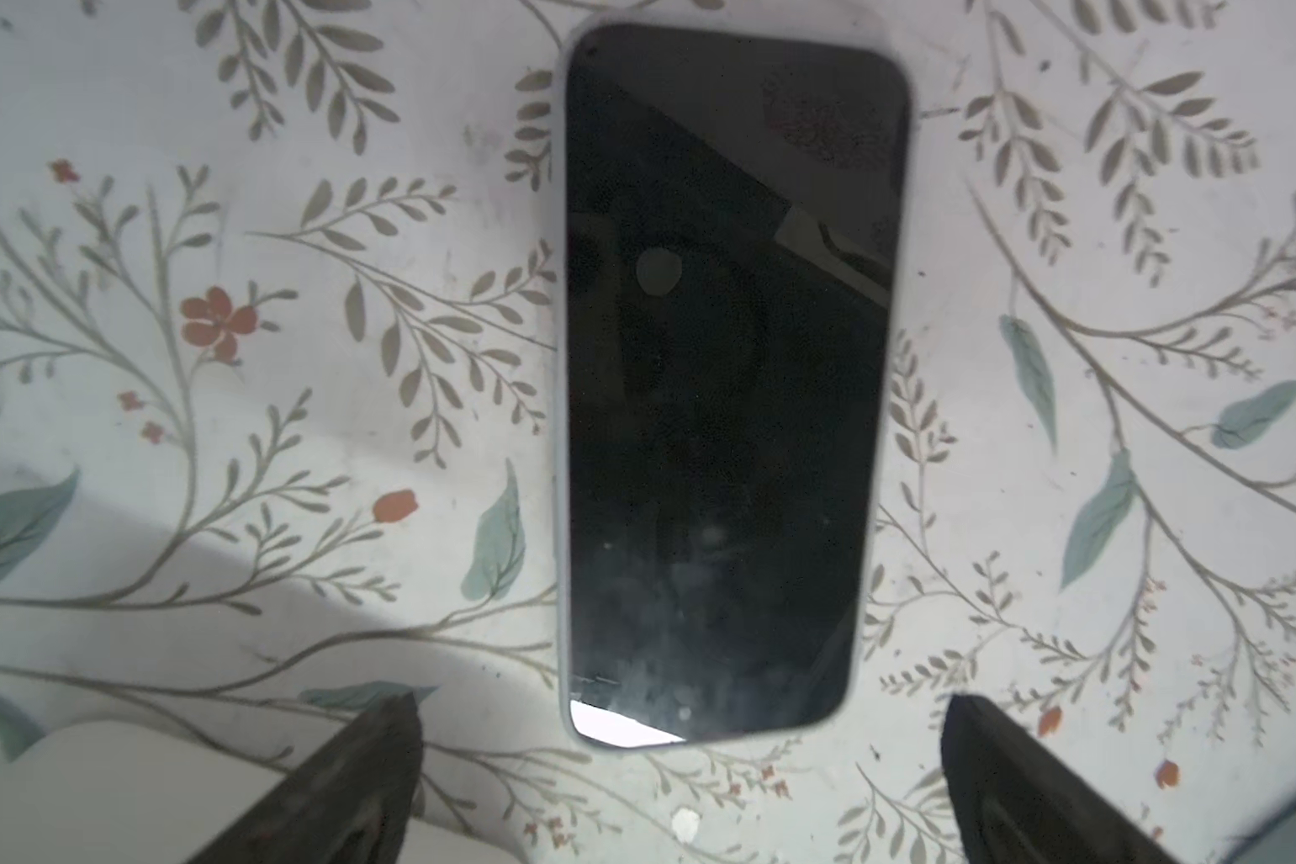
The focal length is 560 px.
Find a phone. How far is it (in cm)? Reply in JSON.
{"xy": [732, 147], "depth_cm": 10.6}
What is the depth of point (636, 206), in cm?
10.6
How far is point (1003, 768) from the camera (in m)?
0.078
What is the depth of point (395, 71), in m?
0.104
